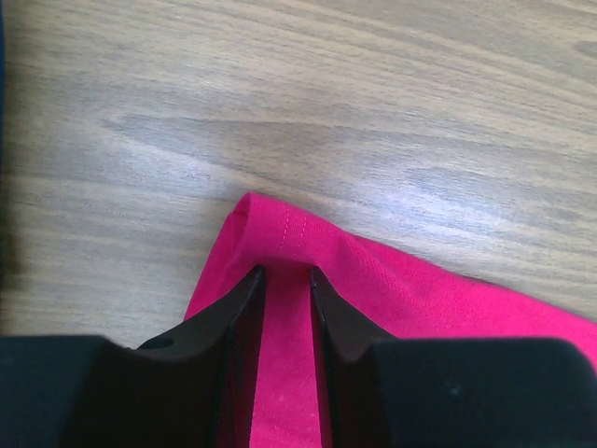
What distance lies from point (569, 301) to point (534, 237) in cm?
4.1

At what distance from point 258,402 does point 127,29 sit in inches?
6.39

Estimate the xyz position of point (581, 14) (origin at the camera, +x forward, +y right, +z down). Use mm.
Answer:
(154, 119, -91)

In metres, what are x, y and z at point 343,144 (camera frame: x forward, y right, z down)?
(0.151, 0.018, -0.035)

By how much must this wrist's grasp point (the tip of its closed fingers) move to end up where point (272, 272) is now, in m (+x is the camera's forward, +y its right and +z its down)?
(-0.001, -0.005, -0.001)

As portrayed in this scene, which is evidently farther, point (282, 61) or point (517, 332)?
point (517, 332)

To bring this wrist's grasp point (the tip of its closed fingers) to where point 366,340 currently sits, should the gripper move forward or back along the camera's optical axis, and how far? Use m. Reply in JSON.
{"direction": "back", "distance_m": 0.073}

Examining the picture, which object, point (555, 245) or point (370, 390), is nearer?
point (370, 390)

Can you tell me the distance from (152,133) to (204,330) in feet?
0.299

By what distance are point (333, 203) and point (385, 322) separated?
59 mm

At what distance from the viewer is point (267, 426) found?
0.556 feet

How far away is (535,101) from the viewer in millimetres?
159

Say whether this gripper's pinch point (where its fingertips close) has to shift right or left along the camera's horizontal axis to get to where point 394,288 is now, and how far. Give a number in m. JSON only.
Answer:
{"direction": "right", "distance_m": 0.046}

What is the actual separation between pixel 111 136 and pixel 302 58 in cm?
8.0

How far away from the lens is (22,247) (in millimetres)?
142

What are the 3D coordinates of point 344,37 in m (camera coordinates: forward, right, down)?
(0.144, 0.017, -0.076)

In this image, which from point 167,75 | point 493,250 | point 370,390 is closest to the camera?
point 370,390

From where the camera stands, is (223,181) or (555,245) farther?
(555,245)

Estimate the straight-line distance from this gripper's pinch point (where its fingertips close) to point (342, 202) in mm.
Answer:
39

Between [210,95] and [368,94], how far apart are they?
6.4cm

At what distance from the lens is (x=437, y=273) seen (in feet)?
0.529

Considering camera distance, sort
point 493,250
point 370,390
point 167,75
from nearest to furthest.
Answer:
point 370,390 < point 167,75 < point 493,250

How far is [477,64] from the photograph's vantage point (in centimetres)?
15.2

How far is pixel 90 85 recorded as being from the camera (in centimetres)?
13.5

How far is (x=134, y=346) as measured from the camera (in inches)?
6.11

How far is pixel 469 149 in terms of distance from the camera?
15.9cm

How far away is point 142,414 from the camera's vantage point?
0.044 meters
